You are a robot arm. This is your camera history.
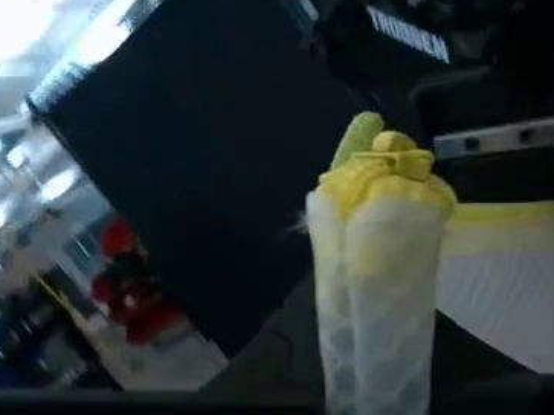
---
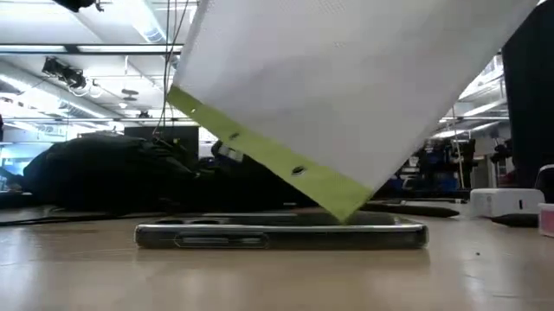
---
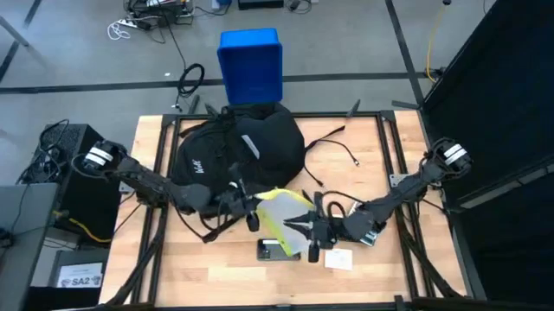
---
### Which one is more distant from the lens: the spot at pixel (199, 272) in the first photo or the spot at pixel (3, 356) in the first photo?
The spot at pixel (3, 356) in the first photo.

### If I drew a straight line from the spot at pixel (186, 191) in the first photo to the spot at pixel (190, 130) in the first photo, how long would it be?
0.6 feet.

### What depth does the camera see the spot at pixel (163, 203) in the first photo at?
4.8 feet.

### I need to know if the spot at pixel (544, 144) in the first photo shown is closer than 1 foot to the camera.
Yes.

